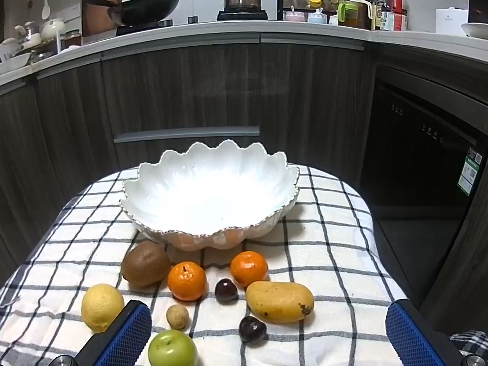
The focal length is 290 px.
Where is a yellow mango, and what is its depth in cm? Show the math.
Location: (275, 301)
Edges: (246, 300), (313, 304)
Apparent size = sqrt((313 - 246)^2 + (304 - 300)^2) = 67 px
Actual size: about 7.3 cm
Distance = focal length * actual size / apparent size = 290 * 7.3 / 67 = 31.6 cm
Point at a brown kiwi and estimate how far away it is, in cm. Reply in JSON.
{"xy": [147, 264], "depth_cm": 31.7}
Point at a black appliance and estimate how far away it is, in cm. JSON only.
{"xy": [429, 137], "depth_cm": 57.3}
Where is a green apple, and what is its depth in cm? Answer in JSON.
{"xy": [172, 351], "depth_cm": 22.4}
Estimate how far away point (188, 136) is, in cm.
100.3
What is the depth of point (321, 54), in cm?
83.6
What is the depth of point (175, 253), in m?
0.395
